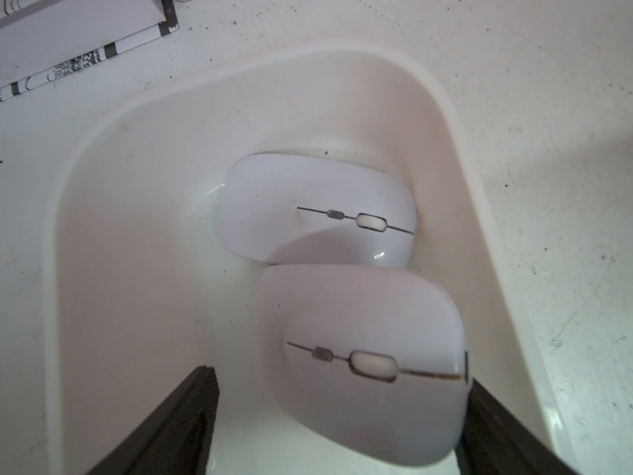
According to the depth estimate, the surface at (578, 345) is 5.1 inches from the camera.
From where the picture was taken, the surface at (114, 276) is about 5.1 inches away.
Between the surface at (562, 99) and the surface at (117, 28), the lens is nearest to the surface at (562, 99).
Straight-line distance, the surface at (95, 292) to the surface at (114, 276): 0.4 inches.
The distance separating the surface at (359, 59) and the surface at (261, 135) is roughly 2.5 inches.
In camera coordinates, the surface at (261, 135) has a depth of 5.7 inches.
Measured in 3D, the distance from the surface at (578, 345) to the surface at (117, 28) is 13.2 inches.
